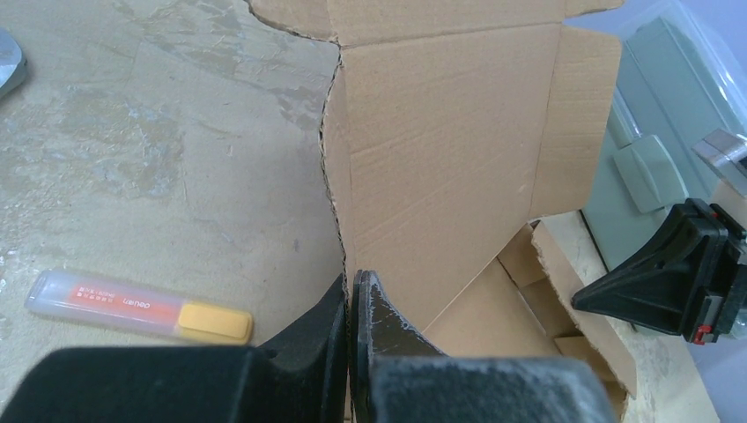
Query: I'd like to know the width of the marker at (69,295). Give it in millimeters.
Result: 23 mm
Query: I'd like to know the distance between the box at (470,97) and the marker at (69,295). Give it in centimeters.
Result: 24.7 cm
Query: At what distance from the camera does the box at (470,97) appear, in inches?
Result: 8.4 in
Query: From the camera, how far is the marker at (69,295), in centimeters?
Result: 20.3 cm
